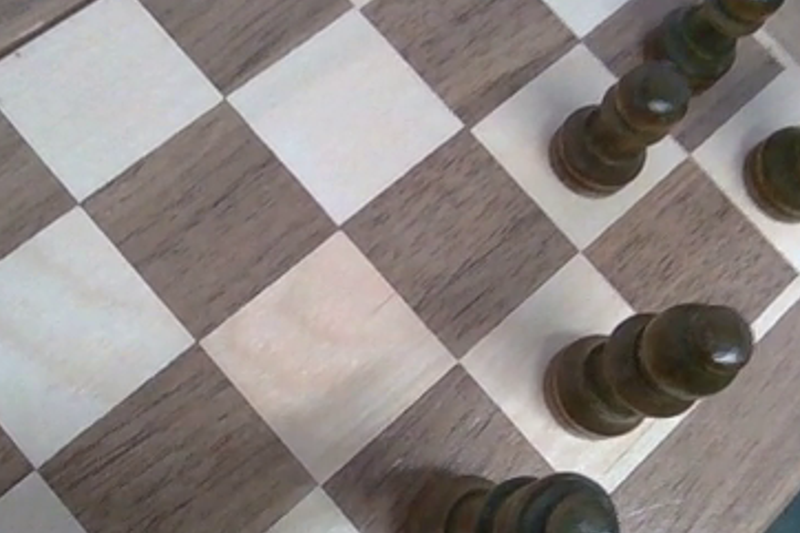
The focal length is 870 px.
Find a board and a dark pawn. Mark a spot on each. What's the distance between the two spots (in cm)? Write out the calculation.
Board: pixel (113, 220), depth ≈ 14.0 cm
Dark pawn: pixel (677, 357), depth ≈ 11.0 cm
Difference in the image plane ≈ 8.2 cm
Depth difference = 14.0 − 11.0 = 3.0 cm
Straight-line distance = √(difference in the image plane² + depth difference²) = √(8.2² + 3.0²) = 8.7 cm
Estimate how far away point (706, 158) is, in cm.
16.1
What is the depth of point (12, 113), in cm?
14.2
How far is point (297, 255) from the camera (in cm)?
14.3
